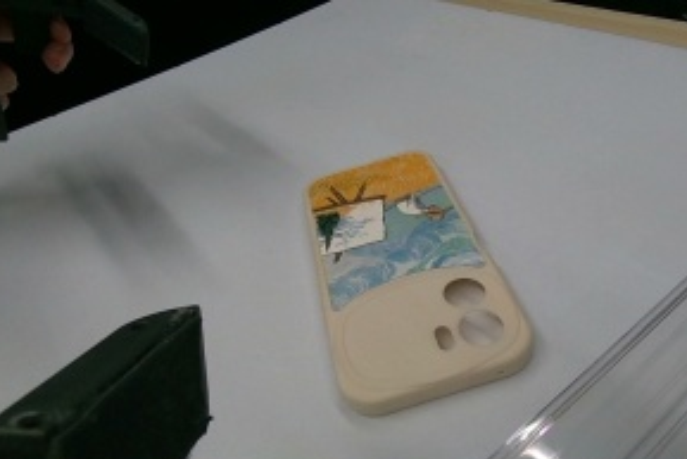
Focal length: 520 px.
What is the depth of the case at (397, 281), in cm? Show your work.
Physical size: about 8.1 cm
Edge pixels: (321, 305), (489, 254)
Size in the image = sqrt((489 - 321)^2 + (305 - 254)^2) = 176 px
Depth = focal length * physical size / size in the image = 520 * 8.1 / 176 = 23.9 cm
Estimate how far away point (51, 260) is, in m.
0.325
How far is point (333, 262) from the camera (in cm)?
25.7
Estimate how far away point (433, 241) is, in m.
0.255
